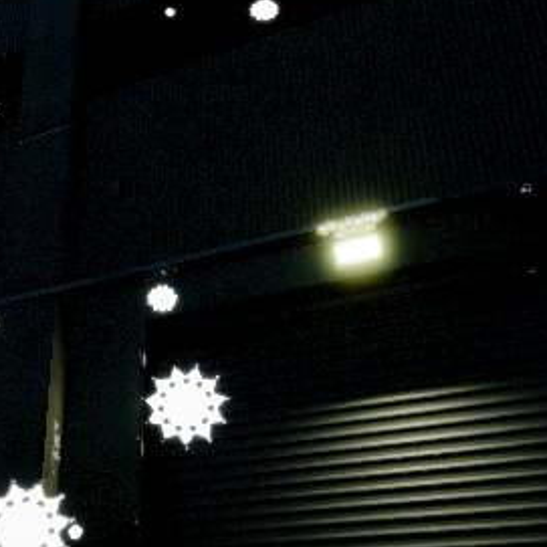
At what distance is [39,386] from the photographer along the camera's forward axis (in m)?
7.18

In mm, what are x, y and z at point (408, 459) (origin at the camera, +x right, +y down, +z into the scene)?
(1267, 1773, 5993)

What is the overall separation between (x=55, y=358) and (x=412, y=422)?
4.05m

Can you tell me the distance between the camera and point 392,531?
5.77 metres

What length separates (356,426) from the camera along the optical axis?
629 cm

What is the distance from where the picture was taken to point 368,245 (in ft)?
21.3

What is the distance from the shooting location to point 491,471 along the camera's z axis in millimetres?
5709

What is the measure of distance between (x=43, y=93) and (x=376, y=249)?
18.3 feet

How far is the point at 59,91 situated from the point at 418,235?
18.2 feet

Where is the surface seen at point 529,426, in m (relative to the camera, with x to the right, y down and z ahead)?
(2.28, 1.40, 5.76)

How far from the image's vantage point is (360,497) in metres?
6.00

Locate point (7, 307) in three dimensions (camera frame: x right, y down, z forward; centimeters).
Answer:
(-330, 46, 785)

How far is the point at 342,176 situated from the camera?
7139 mm

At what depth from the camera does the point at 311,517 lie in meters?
6.07

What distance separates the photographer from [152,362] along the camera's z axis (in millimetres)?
7246
